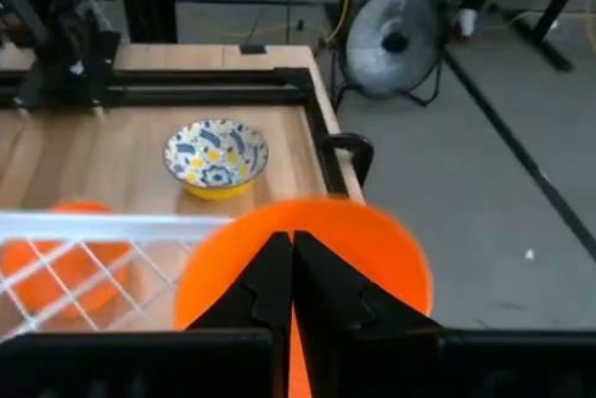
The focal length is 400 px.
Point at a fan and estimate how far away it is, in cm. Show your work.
Position in the image: (391, 46)
Endpoints: (341, 39), (441, 49)
Size in the image = sqrt((441 - 341)^2 + (49 - 39)^2) = 100 px
Physical size ≈ 49.5 cm
Depth = focal length * physical size / size in the image = 400 * 49.5 / 100 = 198.0 cm
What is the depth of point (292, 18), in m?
2.671
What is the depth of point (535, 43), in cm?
275.0
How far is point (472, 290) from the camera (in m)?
1.420
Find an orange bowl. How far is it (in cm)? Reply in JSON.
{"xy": [39, 290], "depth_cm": 35.0}
